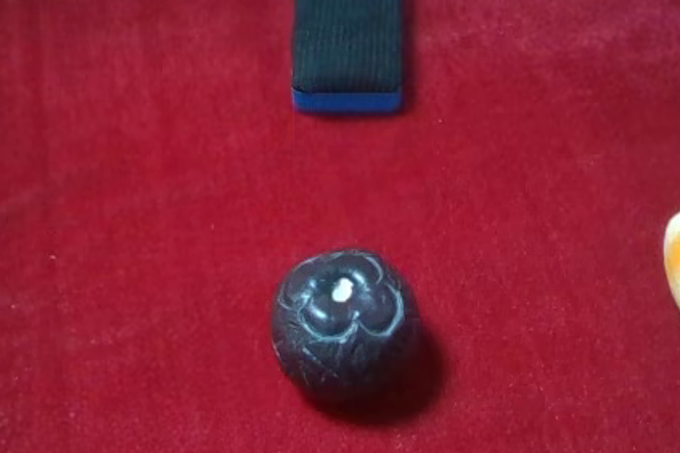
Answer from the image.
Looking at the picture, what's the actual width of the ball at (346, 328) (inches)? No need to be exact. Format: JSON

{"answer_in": 2}

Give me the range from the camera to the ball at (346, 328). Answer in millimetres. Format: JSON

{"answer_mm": 360}

